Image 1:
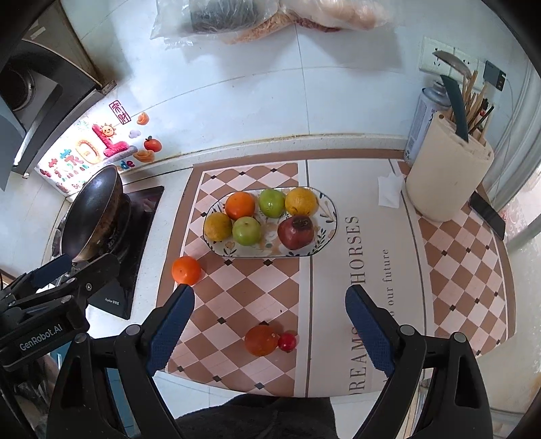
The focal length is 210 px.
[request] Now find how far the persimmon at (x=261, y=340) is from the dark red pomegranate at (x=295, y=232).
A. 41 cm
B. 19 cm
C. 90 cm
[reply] B.
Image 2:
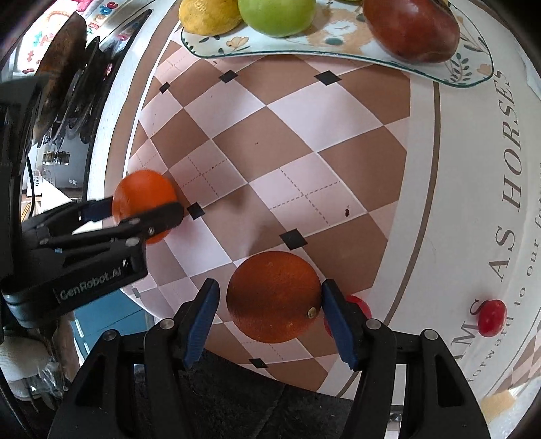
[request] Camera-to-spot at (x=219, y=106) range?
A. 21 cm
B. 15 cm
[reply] B.
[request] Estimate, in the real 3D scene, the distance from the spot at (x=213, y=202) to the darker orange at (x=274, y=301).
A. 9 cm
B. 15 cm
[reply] A.
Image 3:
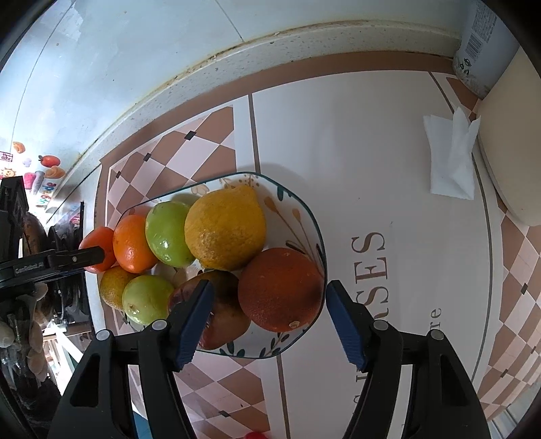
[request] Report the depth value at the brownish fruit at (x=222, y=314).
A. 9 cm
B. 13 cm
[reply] B.
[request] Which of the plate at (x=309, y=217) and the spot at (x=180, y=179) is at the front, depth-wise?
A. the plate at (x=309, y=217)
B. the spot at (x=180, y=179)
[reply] A.
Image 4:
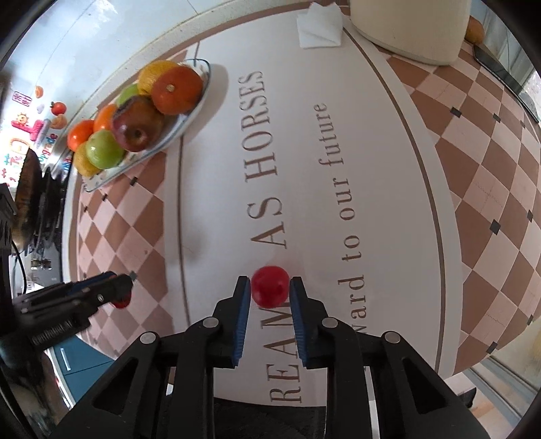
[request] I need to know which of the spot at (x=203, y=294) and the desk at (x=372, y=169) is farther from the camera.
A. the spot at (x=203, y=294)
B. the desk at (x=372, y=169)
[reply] A.
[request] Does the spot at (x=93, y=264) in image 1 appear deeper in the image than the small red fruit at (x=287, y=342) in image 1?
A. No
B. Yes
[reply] A.
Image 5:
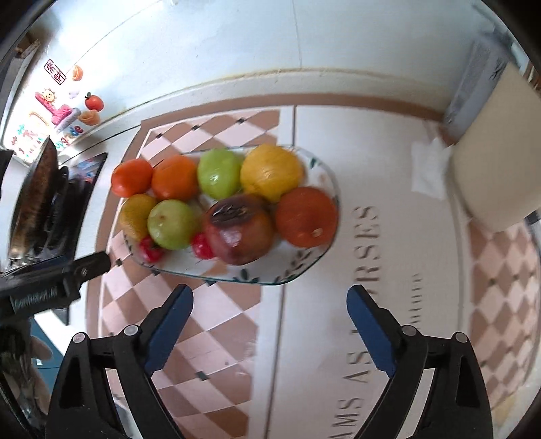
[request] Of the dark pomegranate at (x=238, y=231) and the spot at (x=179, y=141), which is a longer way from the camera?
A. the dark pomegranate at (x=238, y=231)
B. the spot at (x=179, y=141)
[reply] B.
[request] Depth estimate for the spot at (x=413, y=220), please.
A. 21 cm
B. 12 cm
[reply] A.
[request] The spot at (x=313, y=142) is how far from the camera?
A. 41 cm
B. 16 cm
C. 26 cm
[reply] C.
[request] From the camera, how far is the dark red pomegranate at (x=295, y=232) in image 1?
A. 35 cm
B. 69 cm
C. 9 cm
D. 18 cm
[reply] A.
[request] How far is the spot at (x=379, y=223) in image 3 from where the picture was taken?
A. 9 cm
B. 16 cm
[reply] B.
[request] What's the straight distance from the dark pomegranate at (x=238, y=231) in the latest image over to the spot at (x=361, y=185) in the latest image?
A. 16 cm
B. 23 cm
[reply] A.
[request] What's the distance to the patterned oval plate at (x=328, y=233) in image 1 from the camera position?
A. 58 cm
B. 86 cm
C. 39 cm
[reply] C.
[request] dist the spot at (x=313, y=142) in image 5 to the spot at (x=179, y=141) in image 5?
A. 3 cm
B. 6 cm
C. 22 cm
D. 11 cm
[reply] C.
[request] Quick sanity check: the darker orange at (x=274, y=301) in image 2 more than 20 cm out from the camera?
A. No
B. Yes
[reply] A.
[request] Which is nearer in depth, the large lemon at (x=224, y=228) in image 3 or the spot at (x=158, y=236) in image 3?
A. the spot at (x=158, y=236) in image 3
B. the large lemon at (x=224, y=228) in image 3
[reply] B.
